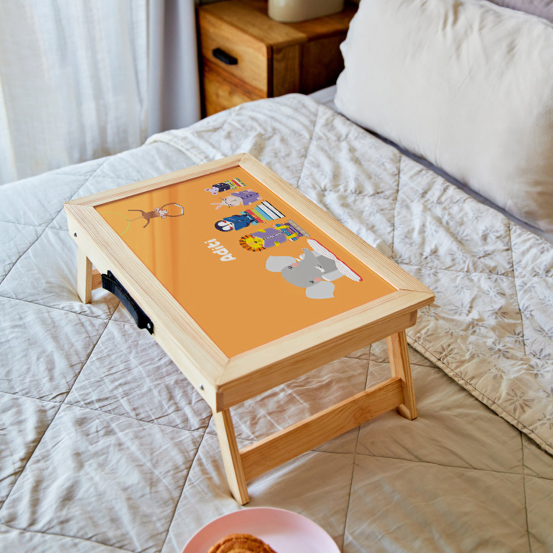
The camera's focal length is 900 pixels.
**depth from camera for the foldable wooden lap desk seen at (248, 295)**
114 cm

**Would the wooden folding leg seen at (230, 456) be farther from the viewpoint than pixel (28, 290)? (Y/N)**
N

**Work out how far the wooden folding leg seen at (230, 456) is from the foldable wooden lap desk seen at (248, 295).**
20 cm

